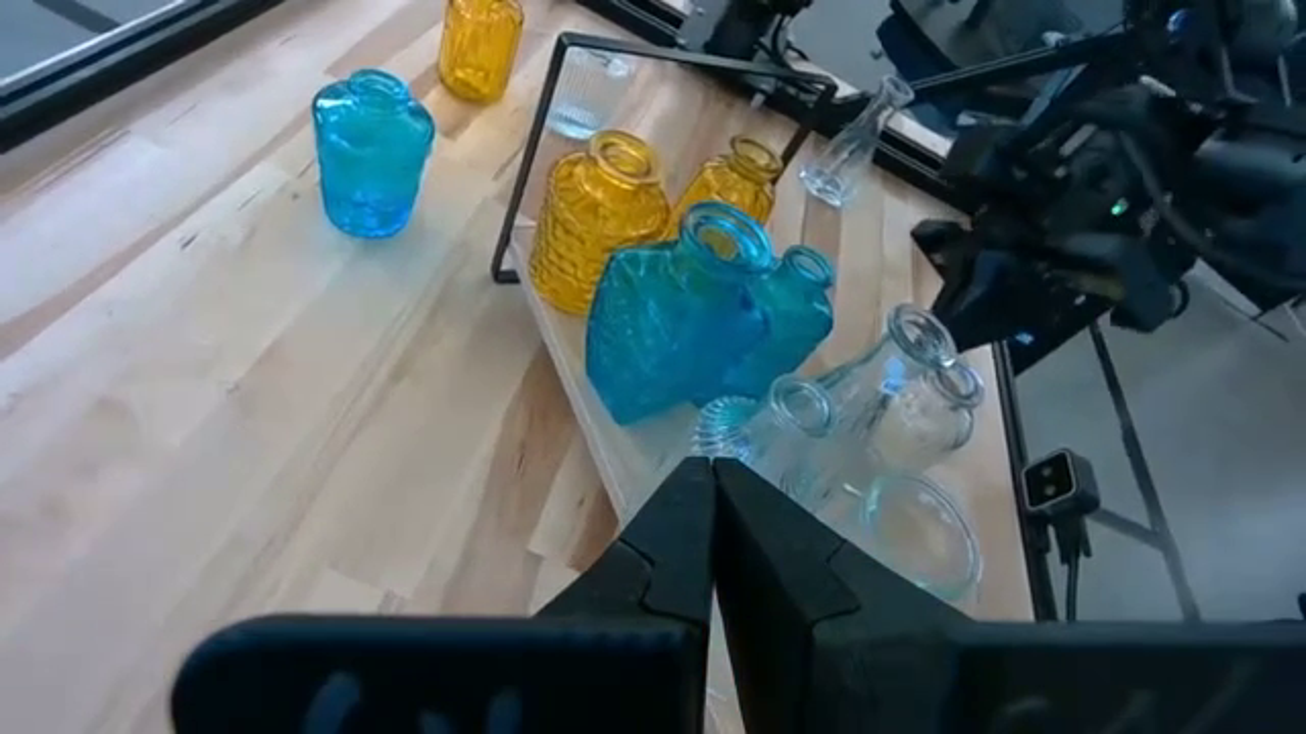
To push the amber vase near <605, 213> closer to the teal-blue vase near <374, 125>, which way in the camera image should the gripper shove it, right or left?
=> left
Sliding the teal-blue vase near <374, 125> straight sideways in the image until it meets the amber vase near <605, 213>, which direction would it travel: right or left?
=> right
